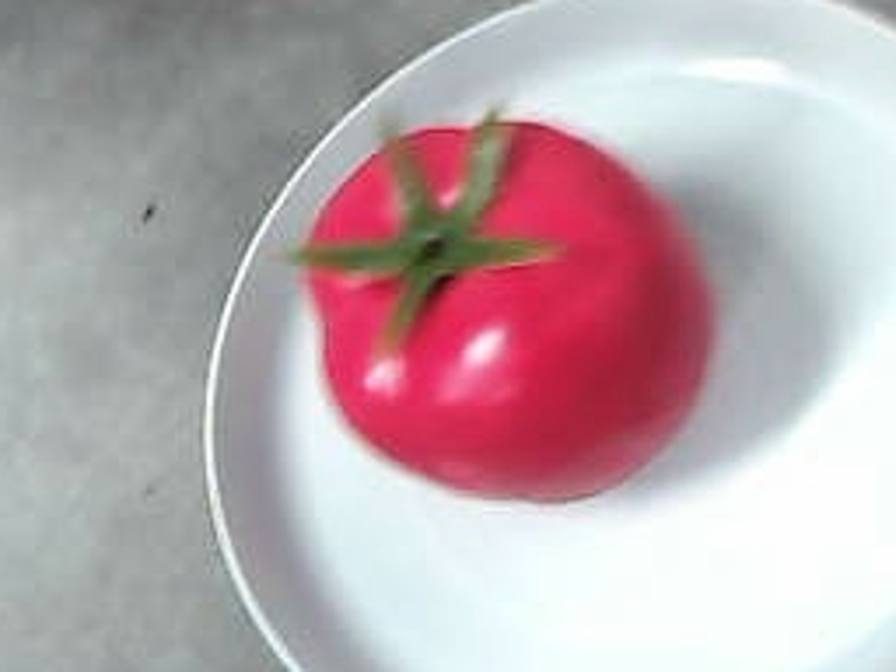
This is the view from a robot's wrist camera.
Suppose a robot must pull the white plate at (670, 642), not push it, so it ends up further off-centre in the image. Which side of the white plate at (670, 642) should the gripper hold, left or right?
right
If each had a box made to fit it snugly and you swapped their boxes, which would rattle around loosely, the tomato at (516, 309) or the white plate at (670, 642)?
the tomato
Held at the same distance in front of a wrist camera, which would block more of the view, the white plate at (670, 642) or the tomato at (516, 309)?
the white plate
